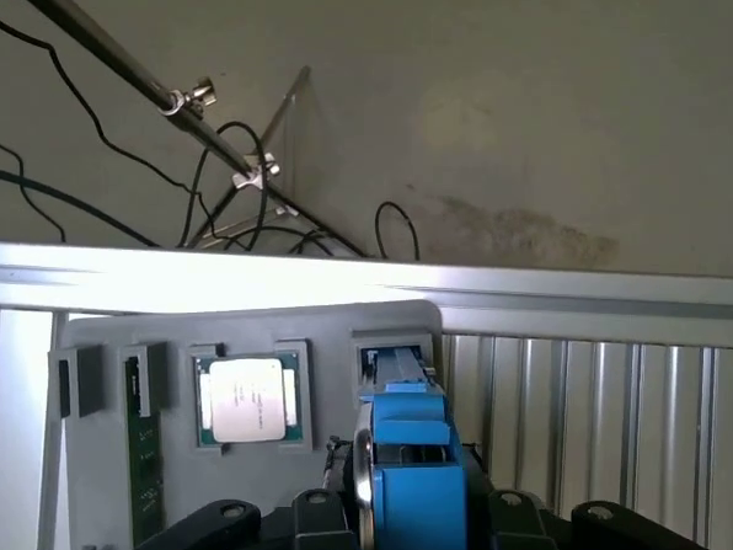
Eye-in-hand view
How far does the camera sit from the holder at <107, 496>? The holder at <107, 496> is at a depth of 25.7 cm.
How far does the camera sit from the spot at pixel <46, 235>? The spot at pixel <46, 235> is at a depth of 112.9 cm.
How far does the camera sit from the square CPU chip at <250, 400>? The square CPU chip at <250, 400> is at a depth of 24.5 cm.
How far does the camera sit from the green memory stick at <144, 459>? The green memory stick at <144, 459> is at a depth of 24.3 cm.
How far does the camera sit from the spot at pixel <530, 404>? The spot at pixel <530, 404> is at a depth of 26.4 cm.
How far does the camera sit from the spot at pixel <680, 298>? The spot at pixel <680, 298> is at a depth of 26.4 cm.
